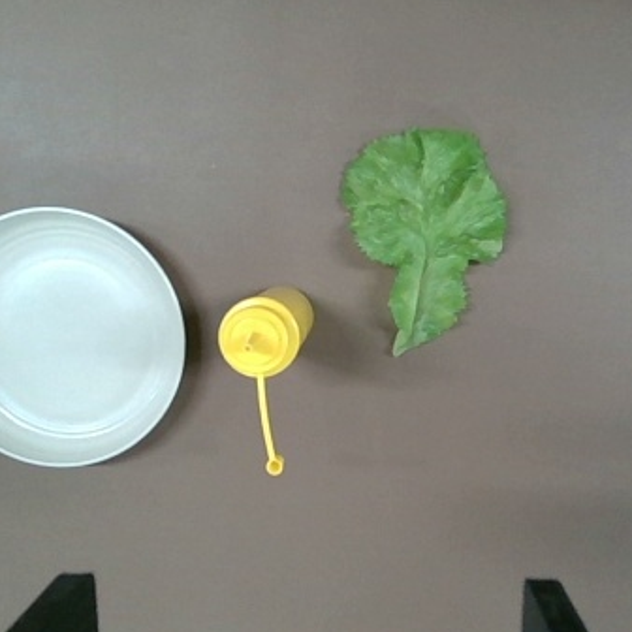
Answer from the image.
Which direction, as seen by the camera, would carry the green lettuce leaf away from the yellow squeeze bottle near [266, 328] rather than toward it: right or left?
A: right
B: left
A
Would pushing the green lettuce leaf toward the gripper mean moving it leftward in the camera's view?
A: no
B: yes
B
